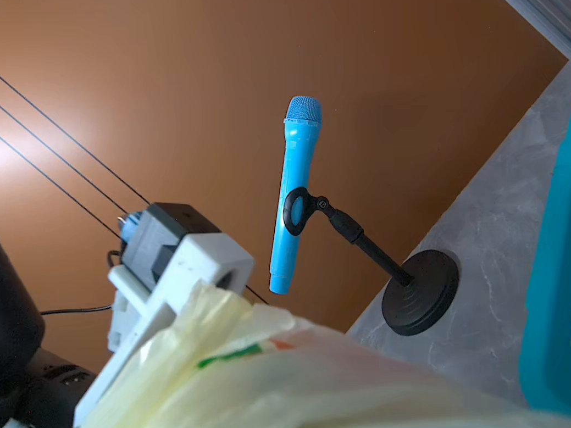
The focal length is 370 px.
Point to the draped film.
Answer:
[312,415]

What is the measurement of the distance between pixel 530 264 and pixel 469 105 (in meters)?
0.294

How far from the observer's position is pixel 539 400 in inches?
8.07

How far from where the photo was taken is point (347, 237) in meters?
0.493

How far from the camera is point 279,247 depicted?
47.4cm

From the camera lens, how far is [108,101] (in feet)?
1.843

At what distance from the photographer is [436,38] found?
1.899 ft

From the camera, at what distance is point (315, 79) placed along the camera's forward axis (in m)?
0.578

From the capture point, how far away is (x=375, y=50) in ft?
1.888

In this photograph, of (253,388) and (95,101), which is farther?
(95,101)

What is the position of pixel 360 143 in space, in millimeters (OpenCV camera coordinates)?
(120, -110, 602)

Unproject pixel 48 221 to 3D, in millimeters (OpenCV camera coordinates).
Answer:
(-395, 10, 591)

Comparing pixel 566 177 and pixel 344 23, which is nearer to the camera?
pixel 566 177

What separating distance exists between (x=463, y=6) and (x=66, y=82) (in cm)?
64.2

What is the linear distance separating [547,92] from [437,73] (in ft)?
0.494

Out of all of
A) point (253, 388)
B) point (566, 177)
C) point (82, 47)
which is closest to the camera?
point (253, 388)

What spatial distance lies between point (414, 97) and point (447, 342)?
344 mm

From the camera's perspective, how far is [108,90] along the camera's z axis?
55.8 centimetres
